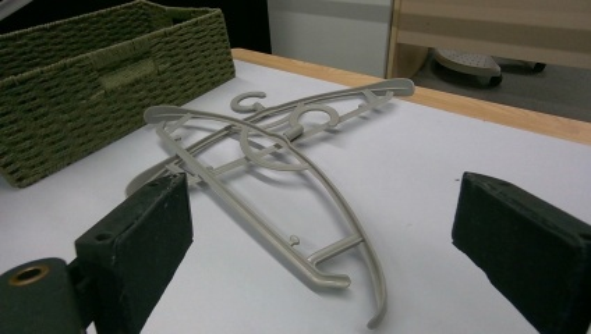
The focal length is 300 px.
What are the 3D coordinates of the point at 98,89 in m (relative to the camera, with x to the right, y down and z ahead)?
(-0.266, -0.104, 0.406)

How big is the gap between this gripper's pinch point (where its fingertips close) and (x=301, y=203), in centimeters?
21.0

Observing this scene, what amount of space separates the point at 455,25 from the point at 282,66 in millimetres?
1023

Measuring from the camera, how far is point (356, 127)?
16.48 inches

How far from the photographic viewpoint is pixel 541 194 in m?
0.30

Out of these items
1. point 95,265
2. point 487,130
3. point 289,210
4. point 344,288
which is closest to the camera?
point 95,265

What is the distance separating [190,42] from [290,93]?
18.1 centimetres

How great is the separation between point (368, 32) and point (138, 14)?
1.13 m

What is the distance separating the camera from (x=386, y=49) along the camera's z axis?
147.5cm

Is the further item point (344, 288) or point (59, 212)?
point (59, 212)

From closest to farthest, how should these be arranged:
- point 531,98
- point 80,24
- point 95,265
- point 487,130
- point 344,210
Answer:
1. point 95,265
2. point 344,210
3. point 487,130
4. point 80,24
5. point 531,98

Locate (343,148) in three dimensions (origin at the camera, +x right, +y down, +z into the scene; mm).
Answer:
(62, -23, 385)

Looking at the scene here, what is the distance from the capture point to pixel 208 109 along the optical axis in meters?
0.50

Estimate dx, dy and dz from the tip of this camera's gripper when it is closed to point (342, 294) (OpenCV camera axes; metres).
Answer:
(0.029, 0.096, 0.129)

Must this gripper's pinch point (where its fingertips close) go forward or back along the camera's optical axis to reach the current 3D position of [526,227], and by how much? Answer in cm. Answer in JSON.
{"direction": "back", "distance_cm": 4.4}

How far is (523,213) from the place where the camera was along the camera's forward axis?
2.74 inches

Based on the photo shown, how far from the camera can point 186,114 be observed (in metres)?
0.45

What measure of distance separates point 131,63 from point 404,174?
0.40m

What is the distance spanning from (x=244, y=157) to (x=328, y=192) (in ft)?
0.36

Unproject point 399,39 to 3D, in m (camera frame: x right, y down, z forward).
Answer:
(0.497, -0.607, 1.438)

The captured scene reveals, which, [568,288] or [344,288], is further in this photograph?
[344,288]

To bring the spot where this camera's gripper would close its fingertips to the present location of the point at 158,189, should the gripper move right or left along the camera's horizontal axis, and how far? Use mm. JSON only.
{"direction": "left", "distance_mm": 45}

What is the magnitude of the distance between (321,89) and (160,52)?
10.09 inches

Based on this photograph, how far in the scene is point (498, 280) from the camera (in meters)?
0.08

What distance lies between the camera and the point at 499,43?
3.995 feet

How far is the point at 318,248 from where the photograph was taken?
10.87 inches

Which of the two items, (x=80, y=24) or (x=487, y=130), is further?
(x=80, y=24)
